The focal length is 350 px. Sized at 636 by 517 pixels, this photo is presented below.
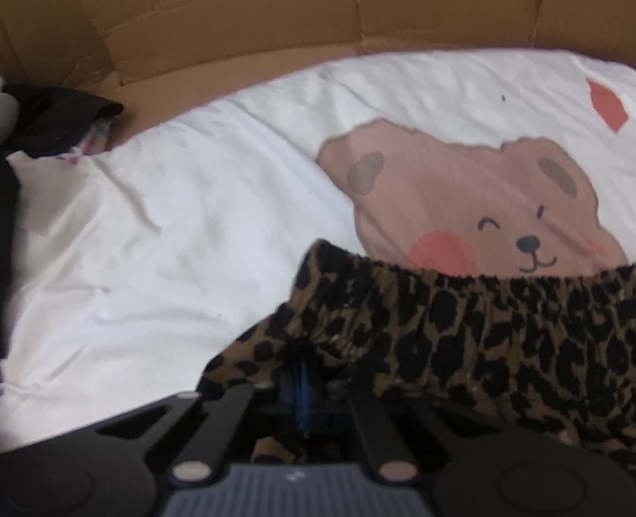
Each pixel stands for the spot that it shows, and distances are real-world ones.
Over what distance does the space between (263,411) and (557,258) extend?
0.575 feet

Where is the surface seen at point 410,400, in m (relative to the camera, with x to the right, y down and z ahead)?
(0.025, 0.037, 0.086)

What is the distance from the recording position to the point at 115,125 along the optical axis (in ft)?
0.97

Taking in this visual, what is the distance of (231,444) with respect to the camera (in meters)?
0.06

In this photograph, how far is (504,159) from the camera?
20.4 centimetres

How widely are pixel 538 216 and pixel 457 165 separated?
2.38 inches

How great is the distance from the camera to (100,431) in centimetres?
6.1

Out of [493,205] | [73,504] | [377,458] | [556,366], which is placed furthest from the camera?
[493,205]

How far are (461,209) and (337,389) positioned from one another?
0.446 feet

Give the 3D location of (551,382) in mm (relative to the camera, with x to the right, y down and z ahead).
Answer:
(107, 53, 126)

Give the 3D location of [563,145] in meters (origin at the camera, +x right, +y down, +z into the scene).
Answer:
(0.183, -0.087, 0.205)

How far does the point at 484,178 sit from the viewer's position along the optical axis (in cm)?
19.8

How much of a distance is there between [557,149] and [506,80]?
3.10 inches

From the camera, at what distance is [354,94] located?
0.25 m

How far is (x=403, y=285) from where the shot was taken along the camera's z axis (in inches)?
5.89

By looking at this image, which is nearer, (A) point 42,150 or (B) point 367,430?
(B) point 367,430

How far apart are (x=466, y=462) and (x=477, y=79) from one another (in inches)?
11.14

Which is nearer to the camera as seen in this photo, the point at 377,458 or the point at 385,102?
the point at 377,458

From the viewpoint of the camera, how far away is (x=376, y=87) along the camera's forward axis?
0.25 m

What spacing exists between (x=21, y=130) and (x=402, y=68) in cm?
35.7

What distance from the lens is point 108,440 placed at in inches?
2.21

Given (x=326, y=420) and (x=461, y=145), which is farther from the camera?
(x=461, y=145)

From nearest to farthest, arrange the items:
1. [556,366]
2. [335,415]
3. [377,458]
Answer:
[377,458] → [335,415] → [556,366]
